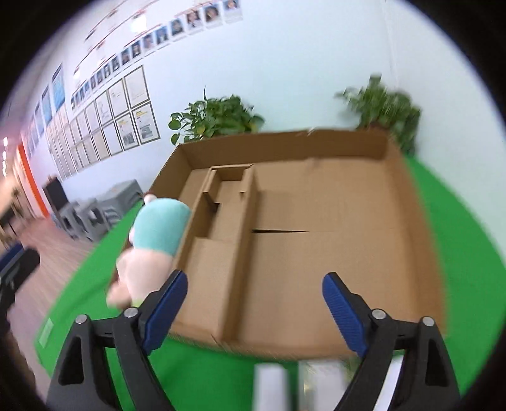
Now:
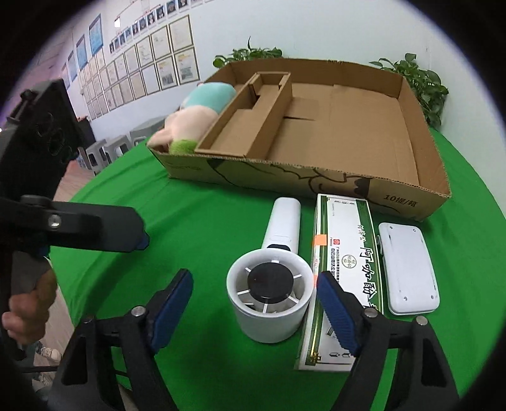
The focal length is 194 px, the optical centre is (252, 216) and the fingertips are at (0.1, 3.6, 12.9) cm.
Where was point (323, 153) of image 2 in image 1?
[304, 286]
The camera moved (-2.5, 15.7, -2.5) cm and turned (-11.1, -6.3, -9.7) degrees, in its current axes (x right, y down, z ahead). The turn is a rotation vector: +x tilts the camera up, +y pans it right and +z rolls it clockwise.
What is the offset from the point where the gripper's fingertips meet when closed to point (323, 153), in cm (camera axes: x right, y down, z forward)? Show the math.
Same point in image 1: (304, 286)
Lens distortion: too large to triangulate
Depth by eye ≈ 27.6 cm
Right of the camera ≈ 11.0 cm
Down from the camera ≈ -9.8 cm
From the fingertips = (right, down, depth) − fingertips = (11.0, -9.8, 27.6) − (0.1, 3.6, 12.9) = (10.9, -13.4, 14.7) cm
Would closing now pinch that exact spot? no
